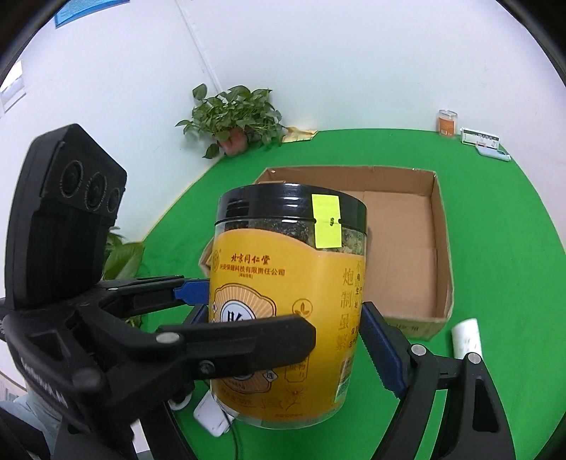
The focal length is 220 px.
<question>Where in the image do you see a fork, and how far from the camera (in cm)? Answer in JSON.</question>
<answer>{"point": null, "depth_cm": null}</answer>
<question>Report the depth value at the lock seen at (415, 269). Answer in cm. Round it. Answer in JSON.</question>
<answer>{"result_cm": null}</answer>
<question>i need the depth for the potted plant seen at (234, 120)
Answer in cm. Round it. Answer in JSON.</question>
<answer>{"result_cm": 84}</answer>
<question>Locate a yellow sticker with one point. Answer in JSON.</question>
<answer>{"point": [327, 221]}</answer>
